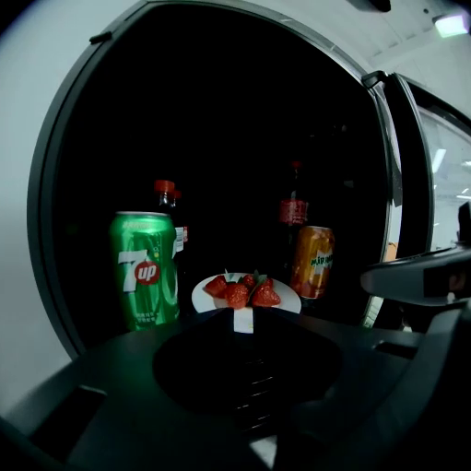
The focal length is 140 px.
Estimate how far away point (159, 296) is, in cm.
10.5
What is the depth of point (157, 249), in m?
0.100
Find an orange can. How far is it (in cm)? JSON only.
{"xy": [312, 263], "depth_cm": 18.6}
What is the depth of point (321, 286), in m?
0.188
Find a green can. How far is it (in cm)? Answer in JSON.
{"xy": [143, 269], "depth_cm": 9.3}
